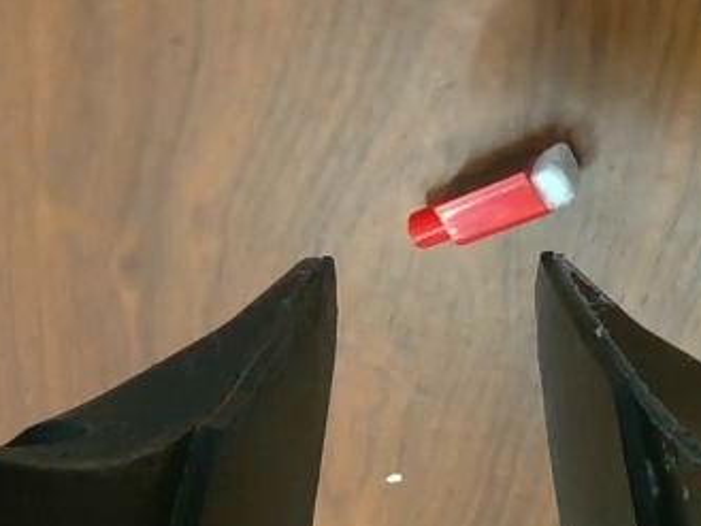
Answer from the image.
Say which is more distant from the camera: the red pen cap at 488,205 or the surface at 267,341. red pen cap at 488,205
Camera distance of the surface at 672,299? In cm, please. Digits only. 18.5
In this photo, does the surface at 7,75 lie less than 30 centimeters from the point the shot was taken from? Return a boolean. True
Compared with the surface at 354,324, is the surface at 316,273 farther from the camera? Return a boolean. False
Which one is more in the foreground, the surface at 271,392 or the surface at 540,186? surface at 271,392
What distance separates the red pen cap at 488,205 from the surface at 7,75? In cm, please. Digits only. 13.7
Straight-line distance, the surface at 354,324 to the surface at 267,341? In cm, please. Digits only. 12.0
